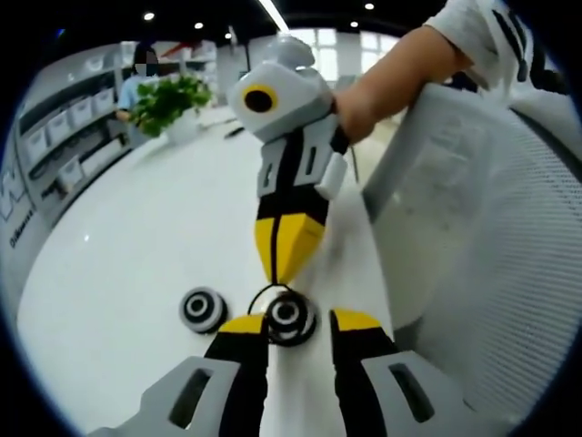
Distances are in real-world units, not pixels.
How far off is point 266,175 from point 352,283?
4.91 inches

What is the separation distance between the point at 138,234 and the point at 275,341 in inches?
10.83

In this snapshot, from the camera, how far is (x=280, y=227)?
0.131 m

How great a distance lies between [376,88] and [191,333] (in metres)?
0.324

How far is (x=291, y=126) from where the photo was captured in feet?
0.496

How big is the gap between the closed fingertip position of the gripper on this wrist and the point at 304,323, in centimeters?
1.9

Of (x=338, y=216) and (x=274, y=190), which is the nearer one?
(x=274, y=190)

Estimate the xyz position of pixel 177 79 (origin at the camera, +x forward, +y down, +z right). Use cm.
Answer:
(48.4, -55.0, -45.4)

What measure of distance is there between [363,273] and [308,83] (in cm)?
17.2

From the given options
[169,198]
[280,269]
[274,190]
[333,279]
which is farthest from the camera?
[169,198]

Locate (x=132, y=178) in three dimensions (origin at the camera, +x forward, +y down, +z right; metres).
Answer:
(0.440, -0.140, -0.520)

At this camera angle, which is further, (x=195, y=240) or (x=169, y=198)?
(x=169, y=198)

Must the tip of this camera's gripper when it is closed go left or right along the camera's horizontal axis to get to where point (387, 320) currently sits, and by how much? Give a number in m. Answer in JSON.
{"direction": "right", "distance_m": 0.074}

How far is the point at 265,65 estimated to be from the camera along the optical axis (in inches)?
4.12

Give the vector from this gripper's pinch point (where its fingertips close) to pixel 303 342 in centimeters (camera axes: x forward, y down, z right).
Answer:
(1.2, 3.3, 0.2)

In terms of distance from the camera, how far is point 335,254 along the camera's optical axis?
194mm

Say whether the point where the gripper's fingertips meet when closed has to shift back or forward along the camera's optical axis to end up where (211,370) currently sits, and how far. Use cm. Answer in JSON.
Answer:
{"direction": "back", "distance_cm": 6.6}

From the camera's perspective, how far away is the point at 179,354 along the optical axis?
116 mm

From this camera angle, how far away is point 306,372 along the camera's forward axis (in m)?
0.111

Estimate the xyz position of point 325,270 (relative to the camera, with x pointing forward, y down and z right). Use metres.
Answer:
(0.180, 0.046, 0.028)

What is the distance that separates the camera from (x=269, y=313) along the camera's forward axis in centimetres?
13.3

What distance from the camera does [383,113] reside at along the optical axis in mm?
197

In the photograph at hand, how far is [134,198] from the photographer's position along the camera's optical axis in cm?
33.8

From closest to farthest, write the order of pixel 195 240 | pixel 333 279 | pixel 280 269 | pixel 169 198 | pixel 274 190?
pixel 280 269 < pixel 274 190 < pixel 333 279 < pixel 195 240 < pixel 169 198

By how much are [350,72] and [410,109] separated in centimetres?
481.0

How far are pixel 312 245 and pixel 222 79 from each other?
508.9cm

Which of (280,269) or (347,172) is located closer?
(280,269)
